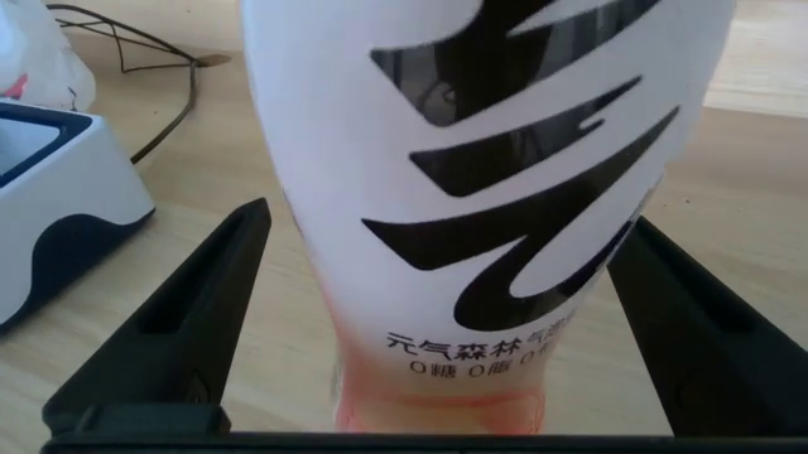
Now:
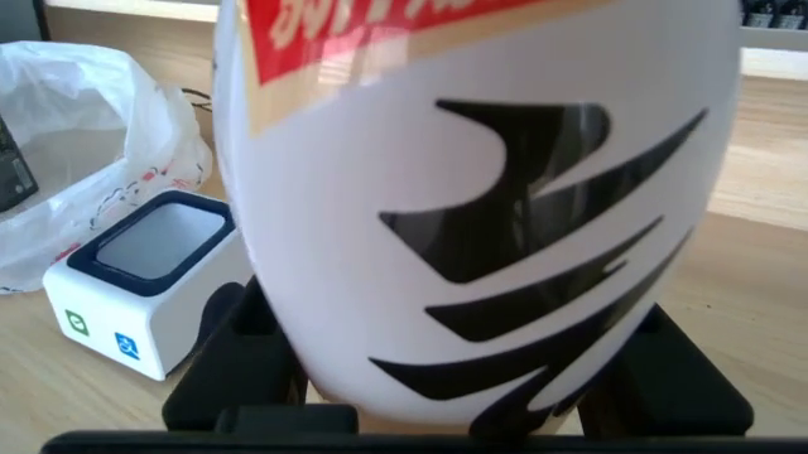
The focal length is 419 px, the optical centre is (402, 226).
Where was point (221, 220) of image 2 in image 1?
[55, 132]
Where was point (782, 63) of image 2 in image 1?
out of view
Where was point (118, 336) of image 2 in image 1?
out of view
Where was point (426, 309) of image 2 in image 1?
moved
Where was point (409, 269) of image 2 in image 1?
moved
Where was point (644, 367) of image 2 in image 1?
on the gripper
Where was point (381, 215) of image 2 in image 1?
moved
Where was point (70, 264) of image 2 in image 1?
out of view
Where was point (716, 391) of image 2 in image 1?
on the gripper
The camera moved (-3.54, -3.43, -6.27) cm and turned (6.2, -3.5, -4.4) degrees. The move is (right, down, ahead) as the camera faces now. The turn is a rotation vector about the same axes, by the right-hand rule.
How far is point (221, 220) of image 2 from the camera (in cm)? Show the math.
Match in image 1: (55, 132)
Lens distortion: small
With the camera's turn undone = (55, 132) rotated by (-6.2, 3.5, 4.4) degrees = (108, 158)
Shift in x = 108 − 221 = -113 px
Pixels from centre = 108 − 402 = -294 px
Depth = (focal length × move right − pixels from centre × move ahead) / shift = (419 × (-3.54) − (-294) × (-6.27)) / (-113) = (-1483.26 − 1843.38) / (-113) = -3326.64 / (-113) = 29.4 cm
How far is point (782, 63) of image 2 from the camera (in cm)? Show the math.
Match in image 1: out of view, so can't triangulate
Depth by eye ≈ 27.2 cm
